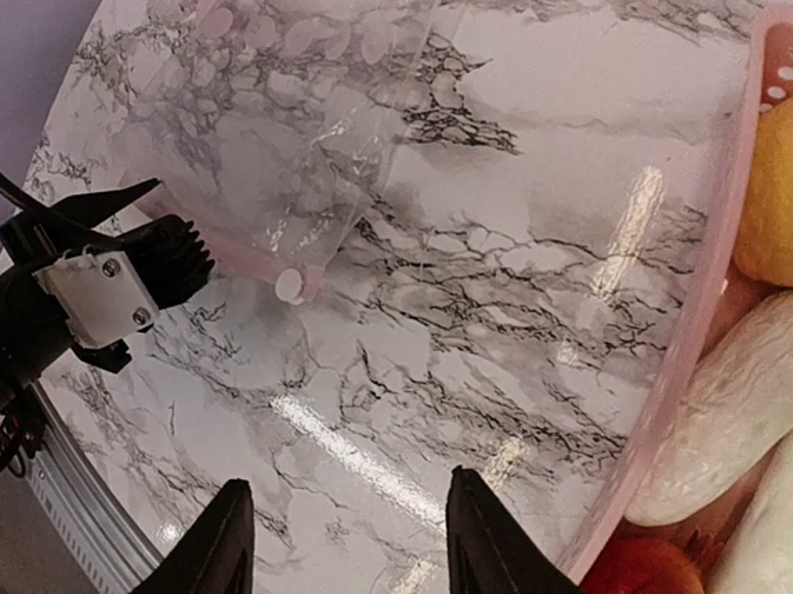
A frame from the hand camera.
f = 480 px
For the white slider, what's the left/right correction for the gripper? left 31 millimetres
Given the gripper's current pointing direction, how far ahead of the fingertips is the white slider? around 192 millimetres
